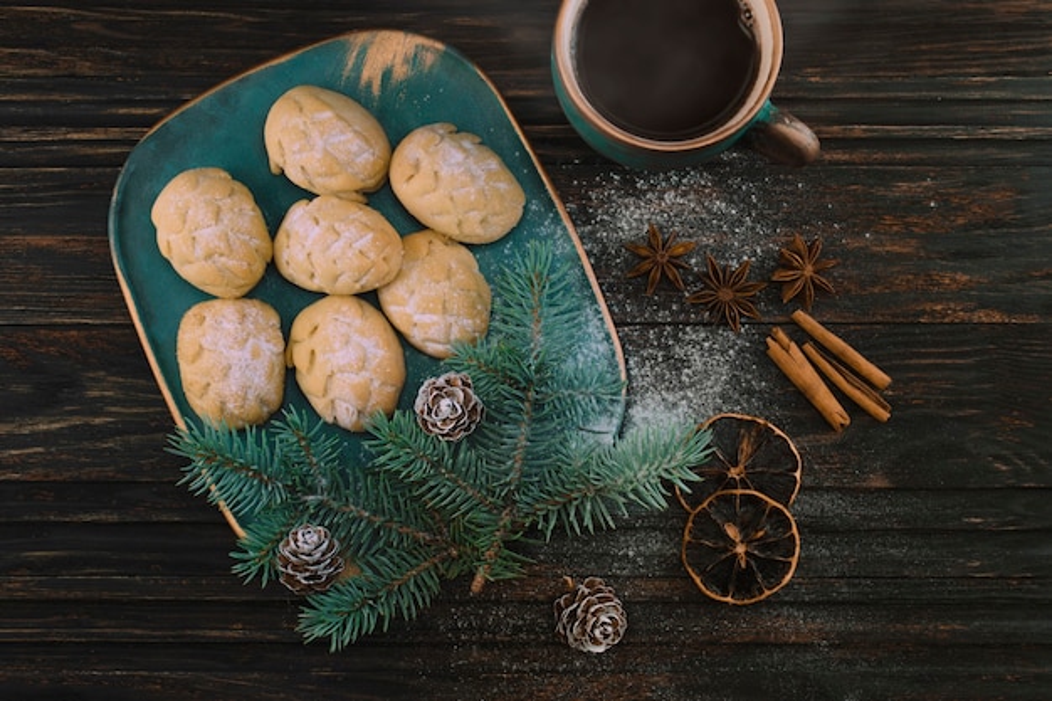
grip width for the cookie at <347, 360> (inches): 1.9
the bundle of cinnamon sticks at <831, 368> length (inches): 2.7
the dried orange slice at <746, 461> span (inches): 2.3
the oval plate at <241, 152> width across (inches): 7.9
